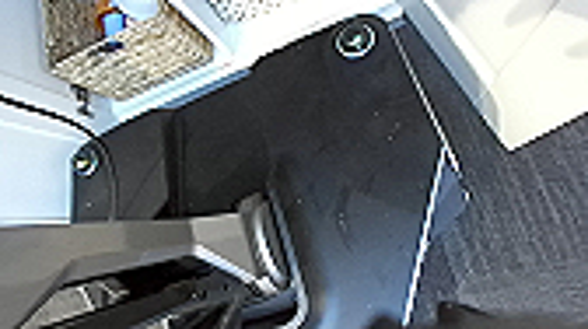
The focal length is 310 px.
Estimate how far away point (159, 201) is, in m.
0.516
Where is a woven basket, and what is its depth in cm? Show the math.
Location: (166, 50)
Edges: (47, 50), (211, 50)
Span in pixels = 211 − 47 = 164 px
Actual span ≈ 36.7 cm
Depth = focal length × actual span ÷ span in pixels = 310 × 36.7 ÷ 164 = 69.4 cm
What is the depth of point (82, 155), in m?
0.595
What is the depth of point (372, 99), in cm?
43.6
